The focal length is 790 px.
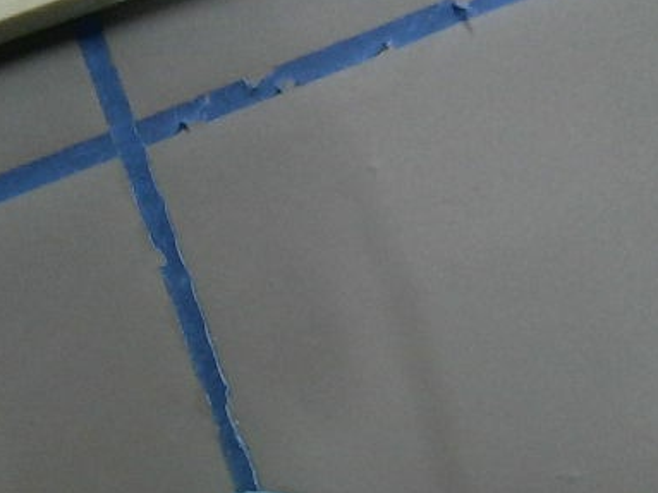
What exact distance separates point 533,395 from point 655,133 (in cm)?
10.0

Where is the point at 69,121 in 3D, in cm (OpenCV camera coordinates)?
(-9.4, -4.6, 28.9)

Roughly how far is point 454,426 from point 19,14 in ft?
0.685

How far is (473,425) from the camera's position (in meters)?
0.277

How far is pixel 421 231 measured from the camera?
28.0 centimetres

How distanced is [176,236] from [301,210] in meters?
0.046

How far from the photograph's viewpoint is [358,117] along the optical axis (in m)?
0.282

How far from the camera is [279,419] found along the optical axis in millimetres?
282

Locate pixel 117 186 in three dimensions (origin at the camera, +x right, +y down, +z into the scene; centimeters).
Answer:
(-7.7, -2.2, 28.7)

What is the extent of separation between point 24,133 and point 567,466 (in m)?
0.227

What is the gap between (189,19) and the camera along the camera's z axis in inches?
11.29

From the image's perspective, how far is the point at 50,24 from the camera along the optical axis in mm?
287

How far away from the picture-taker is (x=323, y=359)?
0.281m

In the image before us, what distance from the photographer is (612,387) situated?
27.4cm

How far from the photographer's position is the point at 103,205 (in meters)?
0.287

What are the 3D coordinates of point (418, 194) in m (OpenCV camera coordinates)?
(0.032, -0.018, 0.281)

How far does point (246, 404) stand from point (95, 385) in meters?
0.055

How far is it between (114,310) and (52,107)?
77 mm
